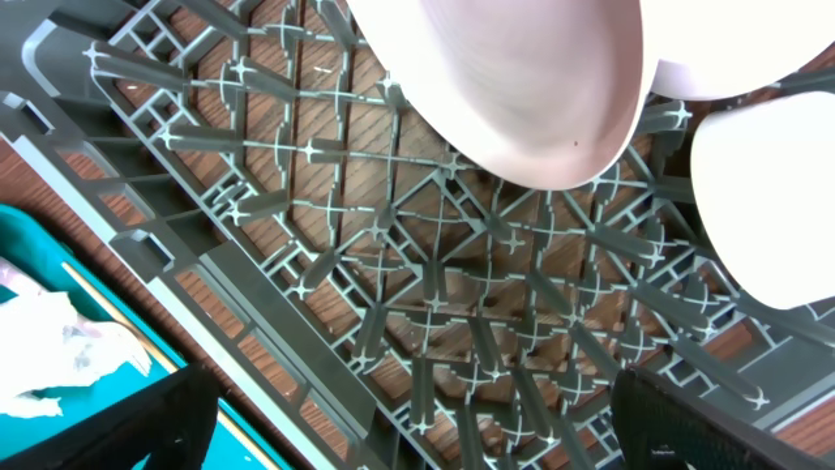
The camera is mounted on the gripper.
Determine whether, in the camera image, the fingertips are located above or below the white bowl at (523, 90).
below

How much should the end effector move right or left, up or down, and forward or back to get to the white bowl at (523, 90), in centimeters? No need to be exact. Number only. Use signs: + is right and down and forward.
(5, -5, 13)

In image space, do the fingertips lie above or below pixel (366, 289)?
below

